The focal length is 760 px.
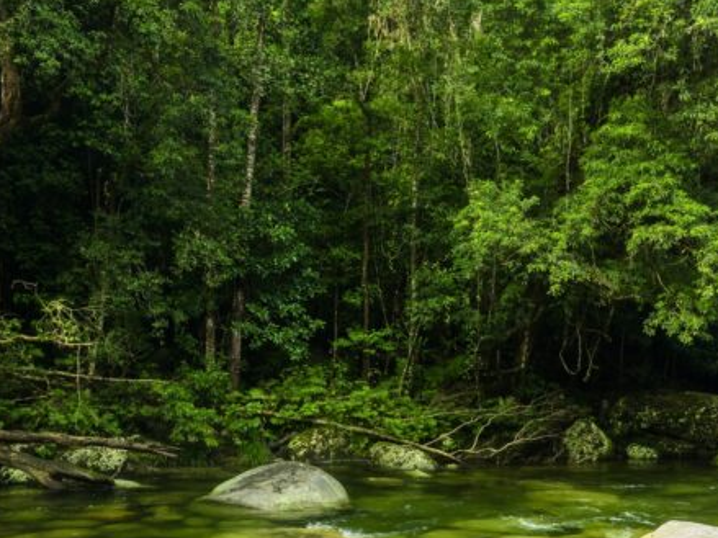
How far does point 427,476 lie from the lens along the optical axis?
1137 cm

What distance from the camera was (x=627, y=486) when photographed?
10646 millimetres

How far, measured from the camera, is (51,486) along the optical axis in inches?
367

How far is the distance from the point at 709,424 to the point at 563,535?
30.6ft

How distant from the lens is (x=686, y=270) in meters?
12.5

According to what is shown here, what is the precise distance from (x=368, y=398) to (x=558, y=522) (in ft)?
21.4

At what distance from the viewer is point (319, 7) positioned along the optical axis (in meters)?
18.0

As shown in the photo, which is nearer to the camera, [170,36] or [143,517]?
[143,517]

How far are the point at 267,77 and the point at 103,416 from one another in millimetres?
6973

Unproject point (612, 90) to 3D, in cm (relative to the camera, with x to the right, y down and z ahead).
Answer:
(473, -323, 1425)

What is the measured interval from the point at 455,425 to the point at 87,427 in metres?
6.35

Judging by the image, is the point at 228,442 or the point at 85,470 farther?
the point at 228,442

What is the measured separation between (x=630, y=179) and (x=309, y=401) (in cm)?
673

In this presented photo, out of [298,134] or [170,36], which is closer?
[170,36]

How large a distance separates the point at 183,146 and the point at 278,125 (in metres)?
5.62

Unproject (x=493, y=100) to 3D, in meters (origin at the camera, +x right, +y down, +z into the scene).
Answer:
(2.56, -3.07, 14.61)

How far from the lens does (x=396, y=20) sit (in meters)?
15.9

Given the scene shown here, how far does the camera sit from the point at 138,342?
13775 millimetres

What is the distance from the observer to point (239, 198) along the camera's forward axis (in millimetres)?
15281

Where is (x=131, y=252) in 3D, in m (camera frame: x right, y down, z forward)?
(-3.76, -0.19, 13.36)

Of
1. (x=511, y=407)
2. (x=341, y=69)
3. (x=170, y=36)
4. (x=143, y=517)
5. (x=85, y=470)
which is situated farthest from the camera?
(x=341, y=69)

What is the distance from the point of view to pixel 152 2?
11.5 m

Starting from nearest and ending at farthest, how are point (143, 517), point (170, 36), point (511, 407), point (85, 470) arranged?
1. point (143, 517)
2. point (85, 470)
3. point (170, 36)
4. point (511, 407)
